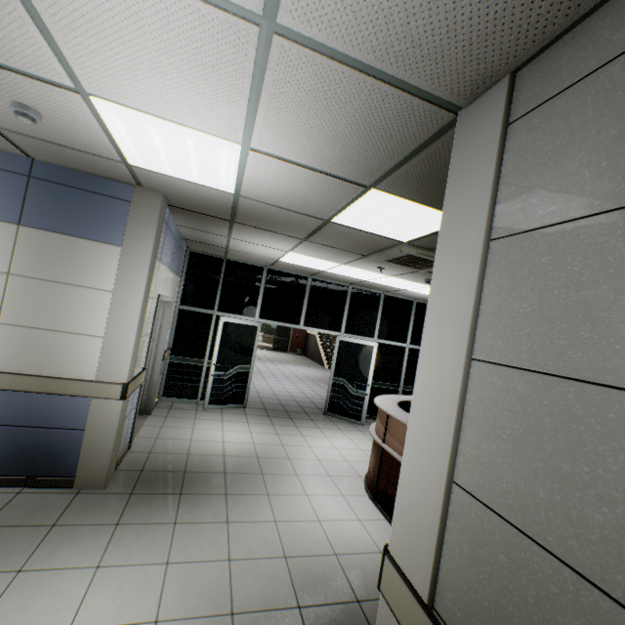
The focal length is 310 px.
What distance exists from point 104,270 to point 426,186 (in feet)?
10.8

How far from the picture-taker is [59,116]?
2.25 m

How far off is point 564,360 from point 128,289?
373 cm

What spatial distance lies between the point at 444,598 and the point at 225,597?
1.97 meters

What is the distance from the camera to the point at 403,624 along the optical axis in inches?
50.1

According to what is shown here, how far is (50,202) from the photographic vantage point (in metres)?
3.21

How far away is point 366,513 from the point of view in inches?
149

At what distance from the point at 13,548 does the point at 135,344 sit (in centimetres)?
185

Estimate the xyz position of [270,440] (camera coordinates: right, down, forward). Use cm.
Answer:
(-73, 225, 548)

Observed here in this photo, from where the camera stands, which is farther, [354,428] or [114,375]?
[354,428]

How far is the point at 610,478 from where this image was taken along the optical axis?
0.78m

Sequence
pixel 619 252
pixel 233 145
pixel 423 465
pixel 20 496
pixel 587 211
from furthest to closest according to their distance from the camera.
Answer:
pixel 20 496 → pixel 233 145 → pixel 423 465 → pixel 587 211 → pixel 619 252

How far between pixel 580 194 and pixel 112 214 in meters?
3.90

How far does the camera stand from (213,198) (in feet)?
11.1

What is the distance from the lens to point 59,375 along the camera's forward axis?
128 inches

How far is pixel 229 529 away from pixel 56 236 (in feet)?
11.3

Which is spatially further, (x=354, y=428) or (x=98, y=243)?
(x=354, y=428)

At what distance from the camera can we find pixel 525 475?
0.97 m

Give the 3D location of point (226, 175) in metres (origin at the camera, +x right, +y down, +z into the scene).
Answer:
(-0.76, -1.20, 2.74)

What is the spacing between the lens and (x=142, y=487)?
138 inches

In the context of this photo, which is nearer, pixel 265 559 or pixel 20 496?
pixel 265 559

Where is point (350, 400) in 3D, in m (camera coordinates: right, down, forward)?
(0.90, 2.12, 7.48)

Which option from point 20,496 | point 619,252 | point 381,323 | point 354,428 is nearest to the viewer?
point 619,252
